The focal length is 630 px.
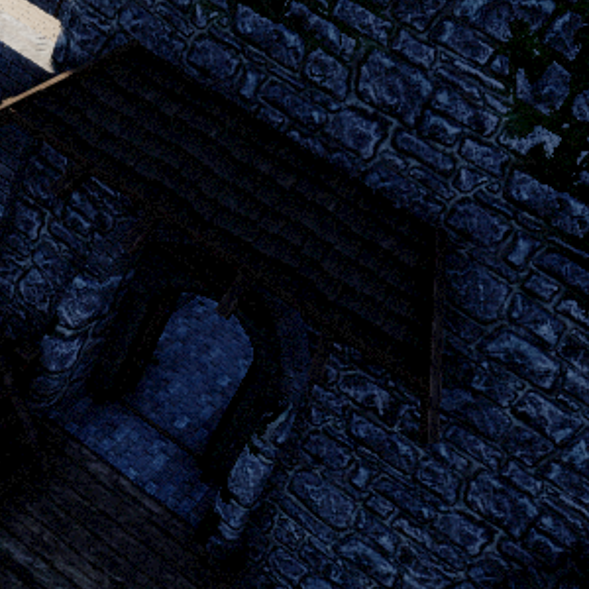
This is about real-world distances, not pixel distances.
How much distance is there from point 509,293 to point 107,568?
19.5ft

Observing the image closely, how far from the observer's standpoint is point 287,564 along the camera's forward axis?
9090 millimetres

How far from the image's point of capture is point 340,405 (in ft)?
26.1

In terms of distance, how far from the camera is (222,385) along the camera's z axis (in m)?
12.1

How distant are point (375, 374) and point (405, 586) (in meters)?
2.91

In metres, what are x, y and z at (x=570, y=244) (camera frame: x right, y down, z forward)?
(2.85, -0.54, 6.33)

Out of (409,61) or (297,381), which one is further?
(297,381)

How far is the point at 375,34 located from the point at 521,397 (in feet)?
14.0

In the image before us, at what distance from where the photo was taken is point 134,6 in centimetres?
716

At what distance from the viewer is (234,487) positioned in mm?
8667

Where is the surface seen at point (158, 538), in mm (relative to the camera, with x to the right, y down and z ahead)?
(-1807, 3219, 9016)

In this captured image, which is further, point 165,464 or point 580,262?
point 165,464

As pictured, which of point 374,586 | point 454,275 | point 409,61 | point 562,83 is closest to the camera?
point 562,83

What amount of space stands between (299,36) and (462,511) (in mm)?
5870

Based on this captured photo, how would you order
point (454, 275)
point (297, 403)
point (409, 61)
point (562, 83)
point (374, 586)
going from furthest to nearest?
point (374, 586)
point (297, 403)
point (454, 275)
point (409, 61)
point (562, 83)

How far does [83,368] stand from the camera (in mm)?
9932

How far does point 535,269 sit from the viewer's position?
6.55 metres

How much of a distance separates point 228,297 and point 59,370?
3670mm

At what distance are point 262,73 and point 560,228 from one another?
143 inches

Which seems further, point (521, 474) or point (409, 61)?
point (521, 474)

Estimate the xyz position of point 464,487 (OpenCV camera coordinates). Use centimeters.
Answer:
(204, 224, 771)

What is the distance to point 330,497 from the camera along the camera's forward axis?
847 cm

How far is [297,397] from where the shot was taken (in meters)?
8.03
